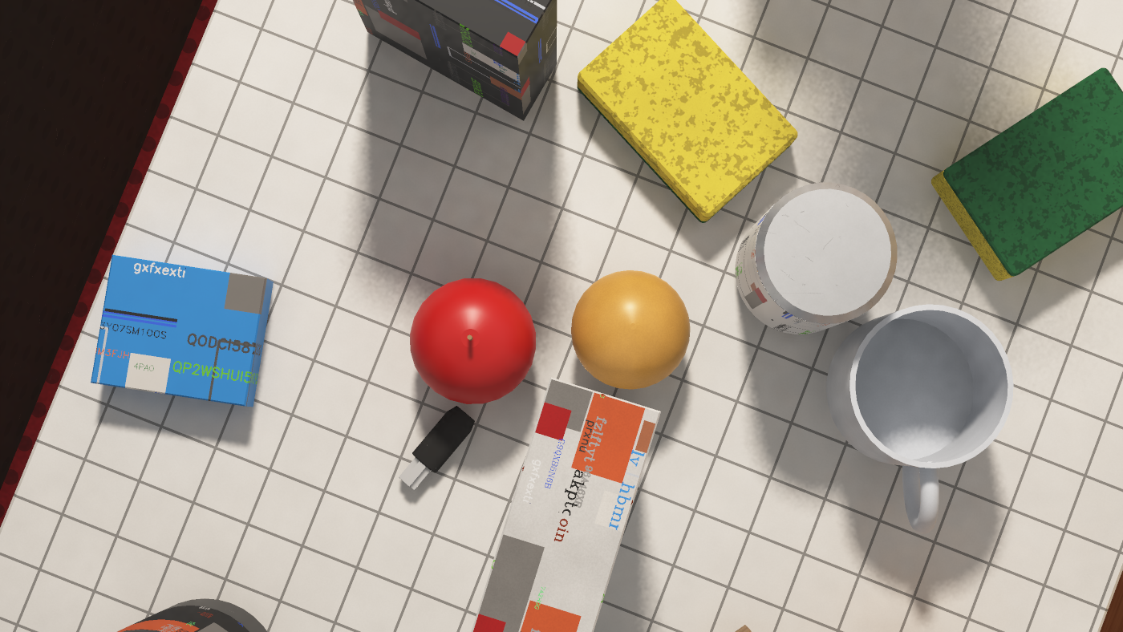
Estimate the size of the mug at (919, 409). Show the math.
Actual size ≈ 9.6 cm
Edge pixels: (862, 453), (1002, 347)
Size in pixels = √((1002 - 862)² + (453 - 347)²) = 176 px
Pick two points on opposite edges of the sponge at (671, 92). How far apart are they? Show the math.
Actual size ≈ 11.1 cm
Edge pixels: (619, 36), (751, 179)
Size in pixels = √((751 - 619)² + (179 - 36)²) = 195 px
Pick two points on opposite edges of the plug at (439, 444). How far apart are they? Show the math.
Actual size ≈ 5.2 cm
Edge pixels: (406, 484), (465, 413)
Size in pixels = √((465 - 406)² + (484 - 413)²) = 92 px
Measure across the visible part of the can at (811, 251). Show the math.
Actual size ≈ 7.3 cm
Edge pixels: (788, 192), (840, 322)
Size in pixels = √((840 - 788)² + (322 - 192)²) = 140 px
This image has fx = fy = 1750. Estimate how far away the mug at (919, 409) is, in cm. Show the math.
Distance from the camera = focal length · actual size / size in pixels = 1750 · 9.6 / 176 = 95.5 cm
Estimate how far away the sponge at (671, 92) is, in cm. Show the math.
Distance from the camera = focal length · actual size / size in pixels = 1750 · 11.1 / 195 = 99.6 cm
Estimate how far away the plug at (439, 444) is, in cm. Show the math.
Distance from the camera = focal length · actual size / size in pixels = 1750 · 5.2 / 92 = 98.9 cm
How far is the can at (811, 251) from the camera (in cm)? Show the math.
Distance from the camera = focal length · actual size / size in pixels = 1750 · 7.3 / 140 = 91.2 cm
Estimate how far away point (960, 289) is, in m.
1.018
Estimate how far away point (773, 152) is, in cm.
99.1
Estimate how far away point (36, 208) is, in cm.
158.2
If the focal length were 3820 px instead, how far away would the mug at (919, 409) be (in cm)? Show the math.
Distance from the camera = focal length · actual size / size in pixels = 3820 · 9.6 / 176 = 208.4 cm
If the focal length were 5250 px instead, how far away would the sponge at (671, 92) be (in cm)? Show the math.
Distance from the camera = focal length · actual size / size in pixels = 5250 · 11.1 / 195 = 298.8 cm
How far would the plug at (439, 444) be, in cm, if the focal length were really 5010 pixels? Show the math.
Distance from the camera = focal length · actual size / size in pixels = 5010 · 5.2 / 92 = 283.2 cm
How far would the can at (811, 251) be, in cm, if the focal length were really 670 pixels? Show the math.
Distance from the camera = focal length · actual size / size in pixels = 670 · 7.3 / 140 = 34.9 cm
